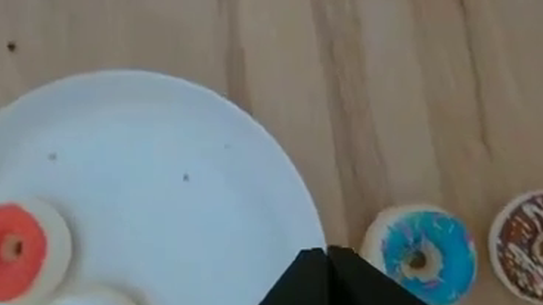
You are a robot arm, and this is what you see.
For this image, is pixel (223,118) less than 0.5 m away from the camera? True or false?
True

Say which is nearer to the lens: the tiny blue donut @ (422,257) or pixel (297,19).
tiny blue donut @ (422,257)

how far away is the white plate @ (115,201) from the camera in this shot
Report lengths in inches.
9.0

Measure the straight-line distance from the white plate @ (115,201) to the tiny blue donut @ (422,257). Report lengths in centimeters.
14.4

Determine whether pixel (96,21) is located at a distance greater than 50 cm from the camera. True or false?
False

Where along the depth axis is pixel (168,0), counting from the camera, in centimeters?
25.3

